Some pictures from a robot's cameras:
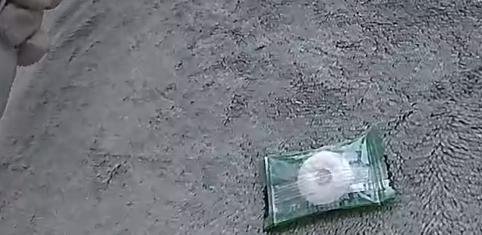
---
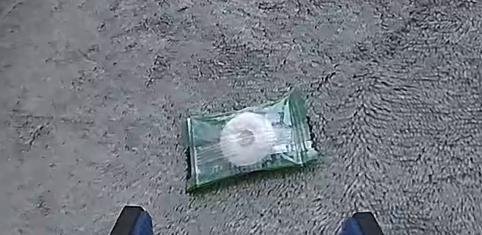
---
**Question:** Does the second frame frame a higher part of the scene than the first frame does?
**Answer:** No.

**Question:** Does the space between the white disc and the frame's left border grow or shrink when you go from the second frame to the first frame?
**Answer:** Grow.

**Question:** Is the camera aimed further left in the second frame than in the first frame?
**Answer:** No.

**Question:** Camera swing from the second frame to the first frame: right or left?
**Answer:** Left.

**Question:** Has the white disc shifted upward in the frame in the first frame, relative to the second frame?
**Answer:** No.

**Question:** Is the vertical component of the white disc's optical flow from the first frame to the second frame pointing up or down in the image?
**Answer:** Up.

